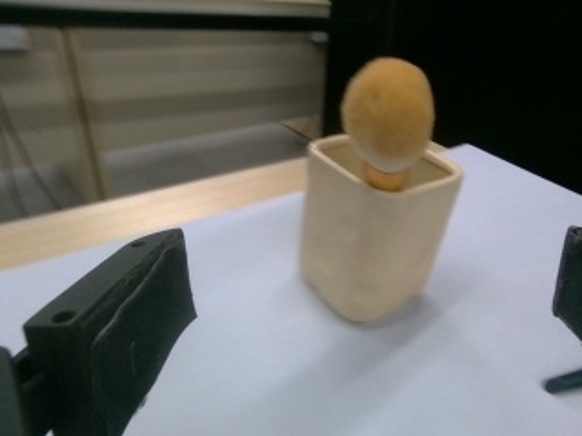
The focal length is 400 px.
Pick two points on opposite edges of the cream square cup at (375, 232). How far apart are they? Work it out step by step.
Real size ≈ 9.6 cm
Endpoints: (302, 219), (439, 244)
Size in the image = √((439 − 302)² + (244 − 219)²) = 139 px
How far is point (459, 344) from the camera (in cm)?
27.5
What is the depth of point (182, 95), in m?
1.398
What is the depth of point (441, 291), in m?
0.320
